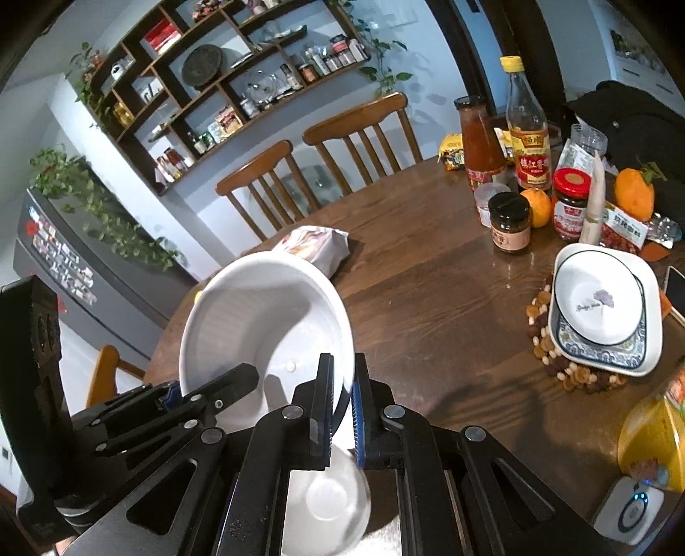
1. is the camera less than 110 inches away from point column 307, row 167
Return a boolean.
true
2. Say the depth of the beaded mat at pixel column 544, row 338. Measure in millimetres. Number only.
209
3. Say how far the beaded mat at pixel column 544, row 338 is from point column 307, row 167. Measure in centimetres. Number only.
137.8
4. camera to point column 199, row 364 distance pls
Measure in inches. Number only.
5.8
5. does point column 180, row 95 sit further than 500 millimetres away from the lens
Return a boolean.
true
